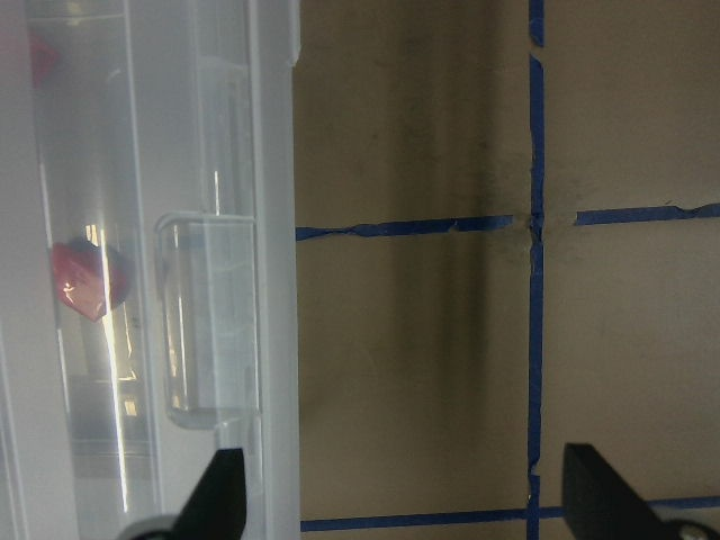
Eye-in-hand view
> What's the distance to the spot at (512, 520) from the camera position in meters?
0.426
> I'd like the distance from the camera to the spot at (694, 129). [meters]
0.369
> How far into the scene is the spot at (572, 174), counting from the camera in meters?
0.375
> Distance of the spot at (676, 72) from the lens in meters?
0.362
